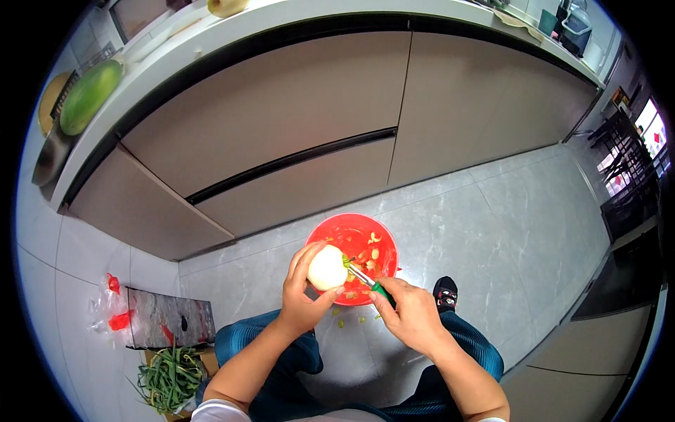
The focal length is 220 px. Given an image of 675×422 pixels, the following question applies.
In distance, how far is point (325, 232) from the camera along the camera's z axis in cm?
65.4

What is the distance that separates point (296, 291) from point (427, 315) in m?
0.195

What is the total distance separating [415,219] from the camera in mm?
960

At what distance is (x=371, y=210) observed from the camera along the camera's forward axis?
3.209 feet

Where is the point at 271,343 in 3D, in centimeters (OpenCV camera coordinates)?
(-12.0, 19.4, 28.8)

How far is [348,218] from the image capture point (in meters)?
0.684

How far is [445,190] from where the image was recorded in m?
1.020

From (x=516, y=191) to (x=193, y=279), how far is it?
6.323 ft

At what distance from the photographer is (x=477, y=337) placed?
0.385 metres

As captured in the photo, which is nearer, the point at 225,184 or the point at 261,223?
the point at 225,184

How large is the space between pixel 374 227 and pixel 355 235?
0.069 meters

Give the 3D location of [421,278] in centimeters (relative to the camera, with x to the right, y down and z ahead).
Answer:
(31.6, 24.6, 86.3)

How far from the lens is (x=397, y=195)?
3.312 ft

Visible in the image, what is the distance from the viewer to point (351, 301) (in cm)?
58.0

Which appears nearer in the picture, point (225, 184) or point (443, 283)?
point (225, 184)

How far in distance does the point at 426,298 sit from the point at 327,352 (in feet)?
2.151

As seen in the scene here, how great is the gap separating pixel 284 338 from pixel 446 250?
817 millimetres

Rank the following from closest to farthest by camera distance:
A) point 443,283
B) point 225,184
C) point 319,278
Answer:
point 319,278
point 225,184
point 443,283

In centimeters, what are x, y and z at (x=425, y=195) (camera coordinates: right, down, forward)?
(38.4, -12.8, 101.0)

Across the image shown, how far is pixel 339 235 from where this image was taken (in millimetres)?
665

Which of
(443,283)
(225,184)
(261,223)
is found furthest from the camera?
(261,223)

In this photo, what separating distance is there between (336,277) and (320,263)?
3.2cm
